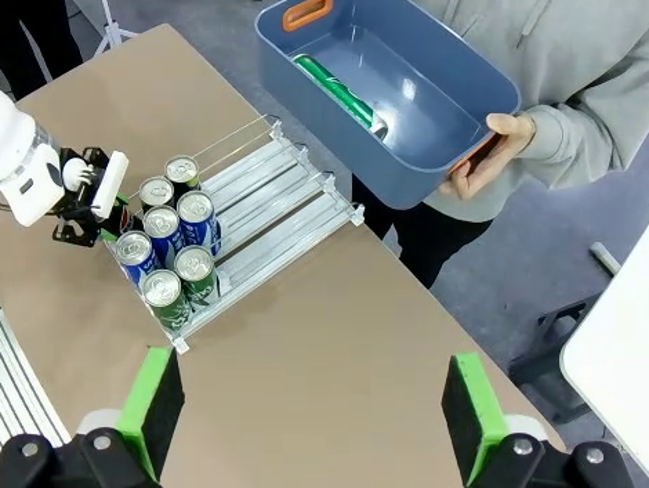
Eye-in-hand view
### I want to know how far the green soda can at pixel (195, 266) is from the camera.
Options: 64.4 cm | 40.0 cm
64.4 cm

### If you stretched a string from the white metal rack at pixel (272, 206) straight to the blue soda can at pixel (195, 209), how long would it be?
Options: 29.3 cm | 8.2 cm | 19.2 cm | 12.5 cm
19.2 cm

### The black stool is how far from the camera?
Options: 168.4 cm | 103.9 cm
168.4 cm

